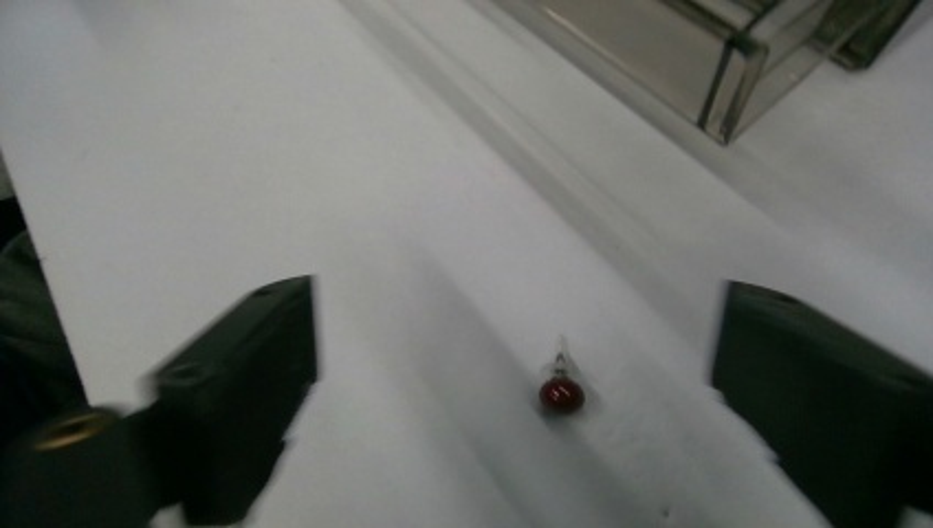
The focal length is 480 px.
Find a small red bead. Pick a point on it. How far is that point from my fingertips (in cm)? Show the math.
Where the fingertips would meet: at (503, 291), depth ≈ 11.2 cm
Small red bead: at (562, 397), depth ≈ 11.9 cm
Ahead = object depth − fingertip depth = 11.9 − 11.2 = 0.7 cm
Right of the fingertips ≈ 1.5 cm
Down from the fingertips ≈ 2.7 cm
Total distance = √(ahead² + right² + down²) = √(0.7² + 1.5² + 2.7²) = 3.2 cm
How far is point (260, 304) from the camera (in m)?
0.08
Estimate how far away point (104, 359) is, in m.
0.16
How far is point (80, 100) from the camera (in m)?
0.21
